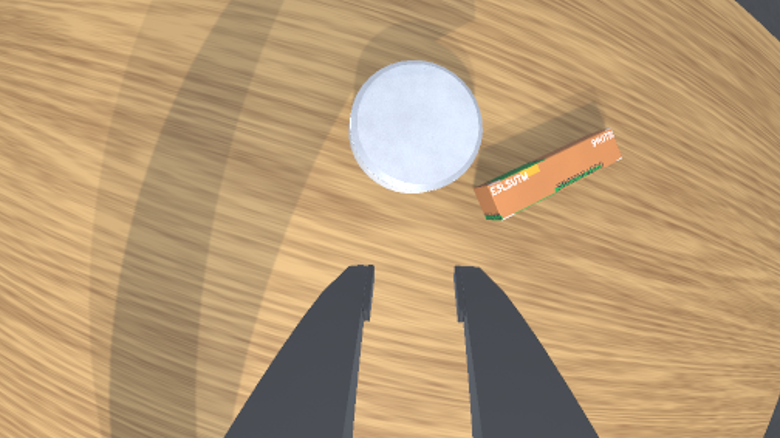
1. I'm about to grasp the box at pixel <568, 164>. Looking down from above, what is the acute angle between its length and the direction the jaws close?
25 deg
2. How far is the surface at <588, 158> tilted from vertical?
90 deg
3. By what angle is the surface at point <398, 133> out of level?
0 deg
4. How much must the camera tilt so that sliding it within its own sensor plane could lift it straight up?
83 deg
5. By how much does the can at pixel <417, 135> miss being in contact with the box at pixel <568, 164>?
1.7 centimetres
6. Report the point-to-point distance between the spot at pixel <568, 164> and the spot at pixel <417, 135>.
10.9 centimetres
